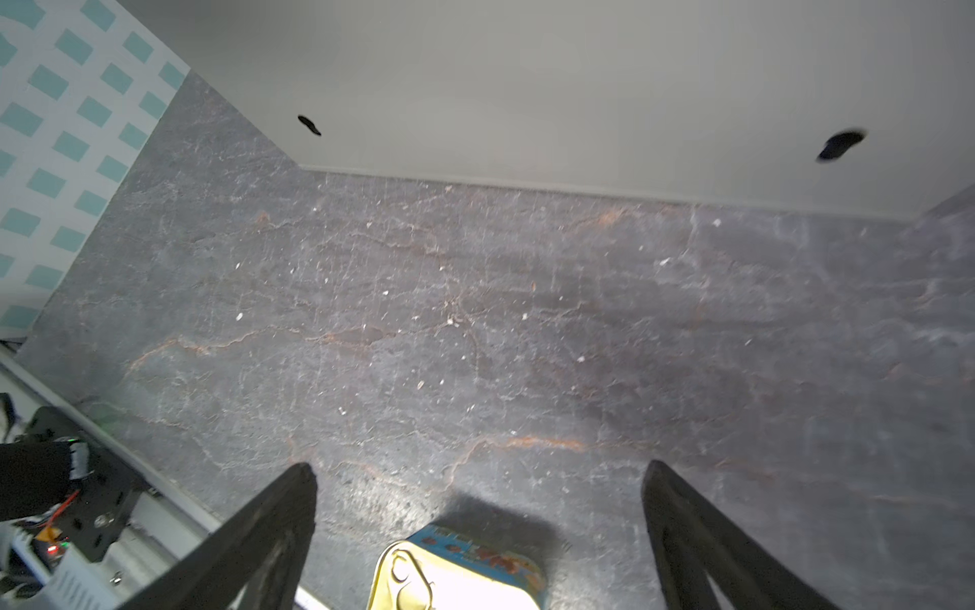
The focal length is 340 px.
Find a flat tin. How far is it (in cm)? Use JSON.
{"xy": [458, 576], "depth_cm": 19.2}
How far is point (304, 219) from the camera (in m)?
0.38
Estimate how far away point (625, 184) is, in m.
0.27
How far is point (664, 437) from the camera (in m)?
0.23
